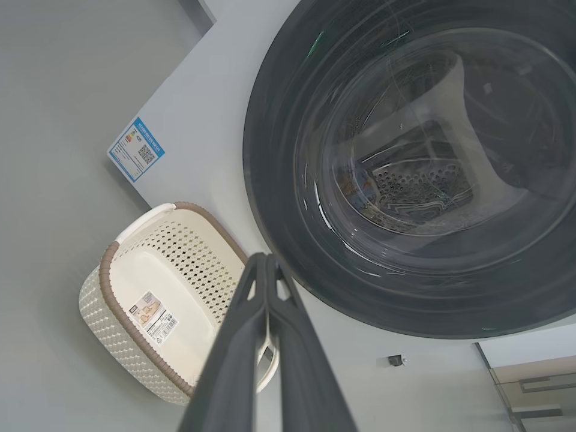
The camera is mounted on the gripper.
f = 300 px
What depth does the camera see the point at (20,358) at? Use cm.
about 31.0 centimeters
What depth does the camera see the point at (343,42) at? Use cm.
about 29.5 centimeters
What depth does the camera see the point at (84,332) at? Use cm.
about 37.6 centimeters
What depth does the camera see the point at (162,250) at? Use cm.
about 49.2 centimeters
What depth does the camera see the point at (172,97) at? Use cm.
about 35.0 centimeters
